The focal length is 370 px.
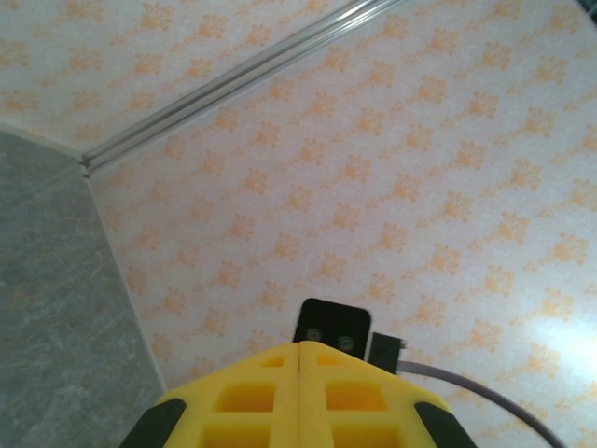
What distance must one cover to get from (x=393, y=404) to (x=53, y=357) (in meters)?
0.52

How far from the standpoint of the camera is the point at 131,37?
54.7 cm

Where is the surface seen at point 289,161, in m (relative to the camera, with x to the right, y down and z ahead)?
(-0.008, -0.123, 0.707)

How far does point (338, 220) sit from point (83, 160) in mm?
531

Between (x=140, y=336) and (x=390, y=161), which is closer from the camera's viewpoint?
(x=140, y=336)

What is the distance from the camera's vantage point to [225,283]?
70.4 cm

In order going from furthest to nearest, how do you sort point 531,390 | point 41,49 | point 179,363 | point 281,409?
point 179,363 > point 531,390 > point 41,49 > point 281,409

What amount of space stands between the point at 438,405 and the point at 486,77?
73.9cm

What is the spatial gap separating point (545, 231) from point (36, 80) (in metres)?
0.84

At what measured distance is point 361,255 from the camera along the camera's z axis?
2.185ft

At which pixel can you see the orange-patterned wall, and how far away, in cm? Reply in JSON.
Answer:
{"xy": [420, 168], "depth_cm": 66.3}

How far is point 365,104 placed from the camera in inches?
27.24

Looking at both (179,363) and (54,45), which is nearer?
(54,45)

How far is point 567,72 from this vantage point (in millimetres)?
631

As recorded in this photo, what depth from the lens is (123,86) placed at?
631 mm

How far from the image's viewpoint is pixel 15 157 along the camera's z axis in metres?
0.55

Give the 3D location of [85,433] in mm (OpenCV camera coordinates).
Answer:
(-254, 254, 443)

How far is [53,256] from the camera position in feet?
1.73
